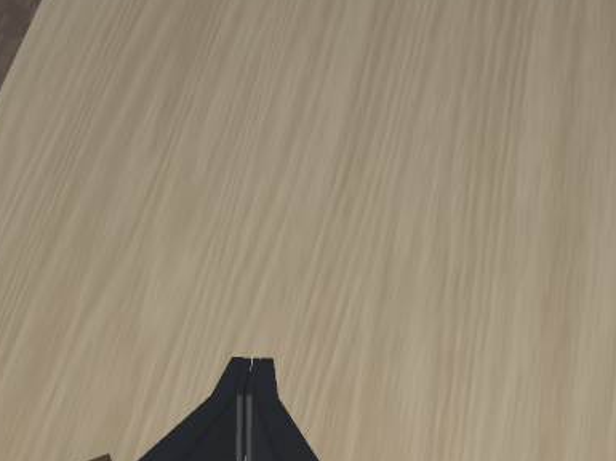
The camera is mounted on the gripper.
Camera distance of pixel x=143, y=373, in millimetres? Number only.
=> 274
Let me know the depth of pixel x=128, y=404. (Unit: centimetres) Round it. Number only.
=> 27
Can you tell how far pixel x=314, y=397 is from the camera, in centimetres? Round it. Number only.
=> 27
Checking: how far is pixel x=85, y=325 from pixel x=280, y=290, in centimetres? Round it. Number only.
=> 12
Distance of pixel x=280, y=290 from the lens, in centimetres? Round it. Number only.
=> 29
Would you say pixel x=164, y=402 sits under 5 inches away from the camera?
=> No.
